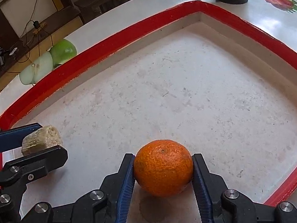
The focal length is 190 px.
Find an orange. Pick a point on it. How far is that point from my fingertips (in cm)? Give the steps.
Where the fingertips would meet: pixel (162, 162), depth: about 12.9 cm
Orange: pixel (162, 167), depth: about 10.1 cm
Ahead = object depth - fingertip depth = 10.1 - 12.9 = -2.8 cm
Right of the fingertips: about 0.0 cm
Down from the fingertips: about -0.5 cm
Straight-line distance = sqrt(ahead^2 + right^2 + down^2) = sqrt((-2.8)^2 + 0.0^2 + (-0.5)^2) = 2.8 cm
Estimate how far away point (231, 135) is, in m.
0.136
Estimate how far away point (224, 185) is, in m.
0.087
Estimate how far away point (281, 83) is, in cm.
15.2
